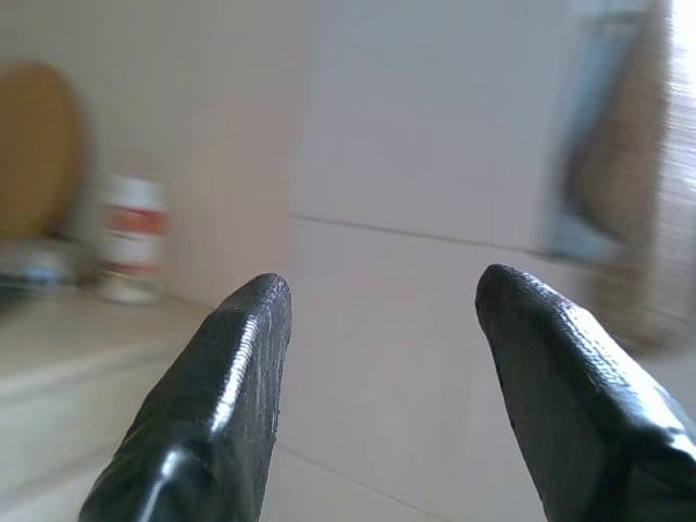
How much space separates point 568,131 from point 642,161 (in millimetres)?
55

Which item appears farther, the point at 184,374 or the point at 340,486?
the point at 340,486

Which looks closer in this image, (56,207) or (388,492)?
(388,492)

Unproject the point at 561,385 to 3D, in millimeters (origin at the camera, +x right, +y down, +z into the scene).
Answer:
(31, 19, 63)

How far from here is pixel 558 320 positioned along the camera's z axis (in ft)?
0.230

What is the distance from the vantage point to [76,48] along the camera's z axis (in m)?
0.829

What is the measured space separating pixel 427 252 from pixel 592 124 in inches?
6.35

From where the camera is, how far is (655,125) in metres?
0.310

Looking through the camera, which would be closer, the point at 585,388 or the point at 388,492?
the point at 585,388

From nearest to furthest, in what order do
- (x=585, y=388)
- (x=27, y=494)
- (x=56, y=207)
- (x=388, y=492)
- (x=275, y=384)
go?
(x=585, y=388)
(x=275, y=384)
(x=27, y=494)
(x=388, y=492)
(x=56, y=207)

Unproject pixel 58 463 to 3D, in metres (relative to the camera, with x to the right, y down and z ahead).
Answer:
(-0.203, 0.147, 0.310)

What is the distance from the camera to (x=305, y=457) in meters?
0.463

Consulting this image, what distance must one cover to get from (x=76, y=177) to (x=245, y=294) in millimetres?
909

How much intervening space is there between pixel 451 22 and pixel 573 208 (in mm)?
187

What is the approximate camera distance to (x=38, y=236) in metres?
0.818

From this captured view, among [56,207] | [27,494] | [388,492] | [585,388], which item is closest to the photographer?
[585,388]

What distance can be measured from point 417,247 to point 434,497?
221mm

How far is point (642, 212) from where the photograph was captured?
31.7 centimetres

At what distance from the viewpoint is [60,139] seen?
2.621ft

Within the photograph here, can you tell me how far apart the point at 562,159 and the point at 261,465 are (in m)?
0.343

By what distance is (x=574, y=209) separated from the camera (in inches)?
13.31

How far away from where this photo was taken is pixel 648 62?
311 mm

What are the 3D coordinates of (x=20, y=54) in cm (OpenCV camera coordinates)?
(-64.3, -39.4, 87.0)
